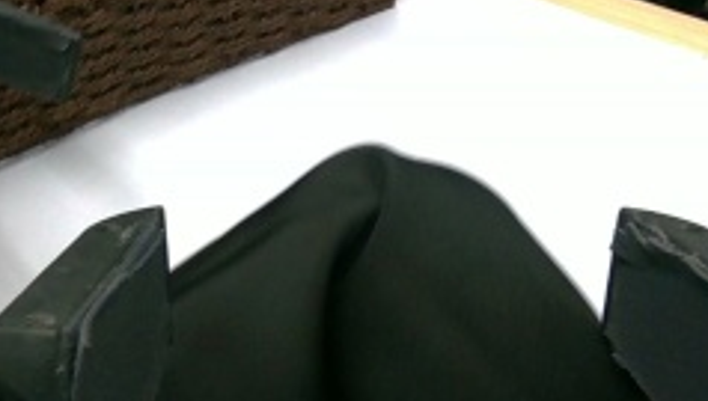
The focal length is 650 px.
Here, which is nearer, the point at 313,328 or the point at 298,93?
the point at 313,328

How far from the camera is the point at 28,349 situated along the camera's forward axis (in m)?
0.062

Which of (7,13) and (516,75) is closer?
(7,13)

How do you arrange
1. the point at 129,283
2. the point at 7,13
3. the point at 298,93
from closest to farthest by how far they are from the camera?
1. the point at 129,283
2. the point at 7,13
3. the point at 298,93

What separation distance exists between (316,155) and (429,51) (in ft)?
0.407

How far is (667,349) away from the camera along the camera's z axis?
8.3cm

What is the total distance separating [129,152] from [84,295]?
25.8 cm

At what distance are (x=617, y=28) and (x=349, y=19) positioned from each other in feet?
0.568

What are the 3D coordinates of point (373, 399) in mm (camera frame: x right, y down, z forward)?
(2, 26, 85)

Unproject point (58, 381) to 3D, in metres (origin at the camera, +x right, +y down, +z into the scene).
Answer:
(-0.029, 0.018, 0.062)

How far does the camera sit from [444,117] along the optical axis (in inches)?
13.41

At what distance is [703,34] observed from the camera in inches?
18.11

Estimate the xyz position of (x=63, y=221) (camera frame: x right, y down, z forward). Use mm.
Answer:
(-126, 9, 275)

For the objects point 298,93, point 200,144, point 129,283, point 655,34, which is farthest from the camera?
point 655,34

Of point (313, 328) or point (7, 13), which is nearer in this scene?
point (313, 328)

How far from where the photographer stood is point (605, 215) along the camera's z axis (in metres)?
0.284

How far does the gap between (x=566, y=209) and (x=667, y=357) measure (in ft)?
0.693

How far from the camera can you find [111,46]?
0.312 m

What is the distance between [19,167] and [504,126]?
24.0cm

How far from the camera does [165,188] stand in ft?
0.958

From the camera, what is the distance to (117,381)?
0.235 ft

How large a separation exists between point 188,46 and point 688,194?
0.257 metres

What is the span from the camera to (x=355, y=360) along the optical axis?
0.283 ft
